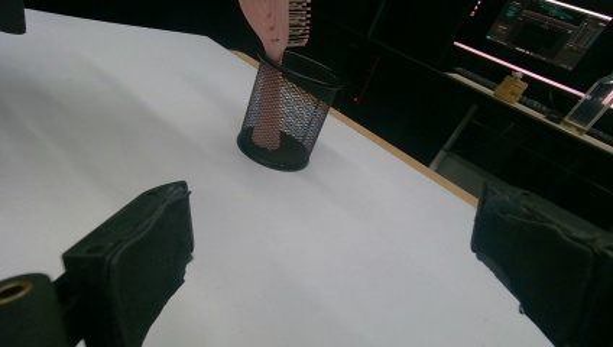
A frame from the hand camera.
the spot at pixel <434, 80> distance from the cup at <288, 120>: 1.01 meters
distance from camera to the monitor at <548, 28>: 1.29 meters
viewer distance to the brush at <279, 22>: 0.25 meters
